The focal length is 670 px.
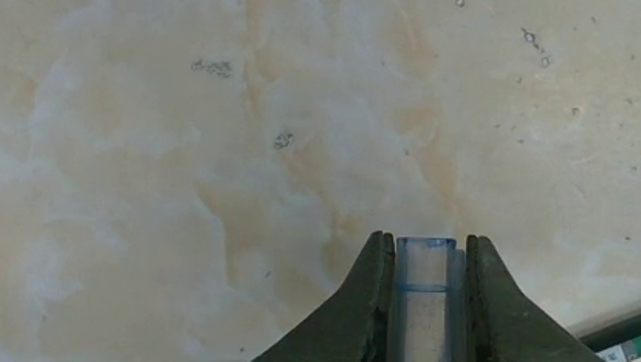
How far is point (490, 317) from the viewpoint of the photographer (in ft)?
0.306

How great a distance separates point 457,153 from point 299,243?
0.048 meters

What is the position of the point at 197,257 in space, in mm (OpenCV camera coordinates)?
(-32, 21, 188)

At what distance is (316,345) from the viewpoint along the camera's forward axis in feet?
0.288

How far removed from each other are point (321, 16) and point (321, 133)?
30 mm

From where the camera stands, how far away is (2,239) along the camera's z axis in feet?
0.648

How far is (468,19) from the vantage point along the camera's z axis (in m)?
0.163

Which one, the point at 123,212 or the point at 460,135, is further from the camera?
the point at 123,212

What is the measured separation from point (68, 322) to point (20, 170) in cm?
4.3

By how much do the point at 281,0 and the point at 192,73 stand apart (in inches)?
1.17

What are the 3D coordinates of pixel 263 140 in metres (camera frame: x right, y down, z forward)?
(-0.014, -0.011, 0.179)

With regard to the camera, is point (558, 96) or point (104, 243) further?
point (104, 243)

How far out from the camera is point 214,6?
6.87 inches

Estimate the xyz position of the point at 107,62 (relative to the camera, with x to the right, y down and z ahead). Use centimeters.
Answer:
(-5.4, -3.1, 18.3)

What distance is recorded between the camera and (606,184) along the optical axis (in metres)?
0.164

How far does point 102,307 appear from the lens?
19.6cm

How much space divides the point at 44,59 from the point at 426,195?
105 mm

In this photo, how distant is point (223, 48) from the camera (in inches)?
6.94

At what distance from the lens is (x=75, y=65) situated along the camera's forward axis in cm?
18.4

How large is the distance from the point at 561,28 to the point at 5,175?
0.151m

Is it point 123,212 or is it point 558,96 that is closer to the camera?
point 558,96
